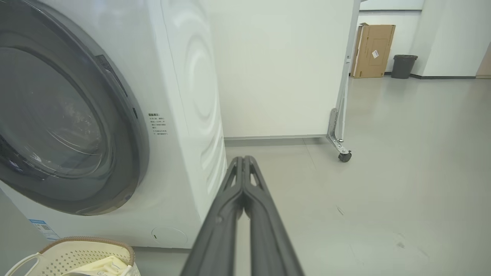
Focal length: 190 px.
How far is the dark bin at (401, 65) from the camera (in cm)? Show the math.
Actual size ~ 25.8 cm
Edges: (393, 65), (412, 67)
Apparent size = sqrt((412 - 393)**2 + (67 - 65)**2) = 19 px
Depth = focal length * actual size / apparent size = 190 * 25.8 / 19 = 258.0 cm
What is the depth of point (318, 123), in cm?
107.8
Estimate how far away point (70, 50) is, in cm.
27.5
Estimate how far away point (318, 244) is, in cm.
59.1
